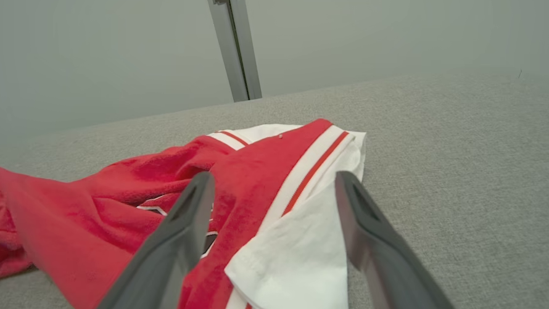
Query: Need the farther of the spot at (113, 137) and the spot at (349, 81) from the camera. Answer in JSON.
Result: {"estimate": "spot at (349, 81)"}
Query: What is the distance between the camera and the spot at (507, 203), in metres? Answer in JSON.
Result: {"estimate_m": 0.220}
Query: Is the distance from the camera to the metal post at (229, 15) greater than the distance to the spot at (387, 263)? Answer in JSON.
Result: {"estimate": true}
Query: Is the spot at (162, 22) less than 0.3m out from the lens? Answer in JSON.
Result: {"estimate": false}
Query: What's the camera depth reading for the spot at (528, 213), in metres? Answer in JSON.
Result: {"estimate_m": 0.210}
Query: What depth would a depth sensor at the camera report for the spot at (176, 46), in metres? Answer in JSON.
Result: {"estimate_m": 0.682}
